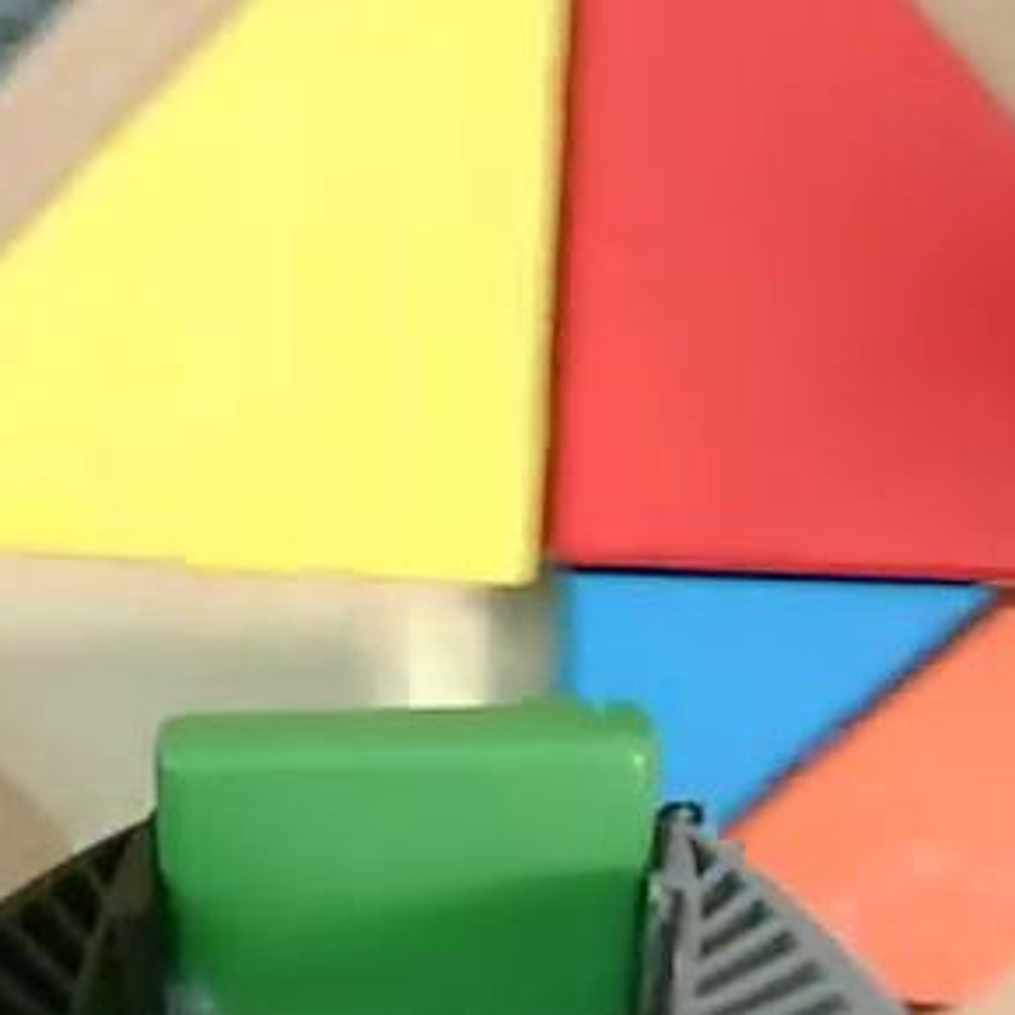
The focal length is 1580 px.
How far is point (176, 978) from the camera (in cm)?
12.1
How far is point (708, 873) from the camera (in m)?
0.11
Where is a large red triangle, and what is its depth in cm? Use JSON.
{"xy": [862, 344], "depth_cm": 12.6}
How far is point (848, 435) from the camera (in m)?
0.13
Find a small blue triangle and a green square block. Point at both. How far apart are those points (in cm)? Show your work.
Small blue triangle: at (754, 666), depth ≈ 13.3 cm
Green square block: at (404, 887), depth ≈ 11.8 cm
Gap across the image ≈ 3.4 cm
Depth gap = 13.3 - 11.8 = 1.5 cm
Total distance = sqrt(gap across the image^2 + depth gap^2) = sqrt(3.4^2 + 1.5^2) = 3.7 cm
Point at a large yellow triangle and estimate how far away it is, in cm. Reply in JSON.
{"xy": [253, 351], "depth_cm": 13.2}
